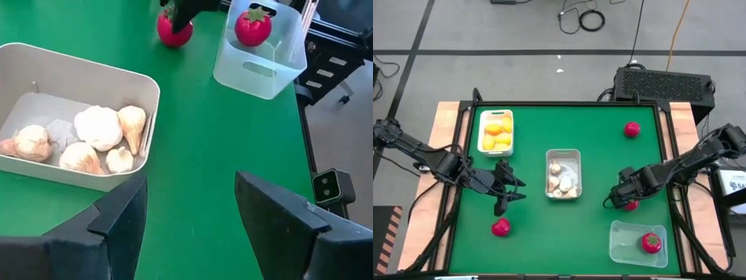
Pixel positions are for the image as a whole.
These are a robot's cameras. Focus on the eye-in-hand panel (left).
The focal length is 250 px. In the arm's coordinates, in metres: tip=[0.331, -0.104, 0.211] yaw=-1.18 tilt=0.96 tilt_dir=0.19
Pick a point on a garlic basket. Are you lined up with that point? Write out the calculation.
Garlic basket: pixel (150, 86)
Spot straight below the gripper: (124, 261)
Gap right in the image ~ 0.006 m
Gap up in the image ~ 0.195 m
Image right, in the arm's axes = (cos(yaw), sin(yaw)) = (cos(-1.18), sin(-1.18)) = (0.381, -0.925)
Image up, in the arm's axes = (-sin(yaw), cos(yaw)) = (0.925, 0.381)
Move = gap right * image right + gap up * image up = 0.006 * (0.381, -0.925) + 0.195 * (0.925, 0.381) = (0.183, 0.069) m
Target = tip + move = (0.331, -0.104) + (0.183, 0.069) = (0.514, -0.035) m
Distance to move = sqrt(0.183**2 + 0.069**2) = 0.196 m
Lined up (within 0.02 m)? 0.196 >= 0.02, so no
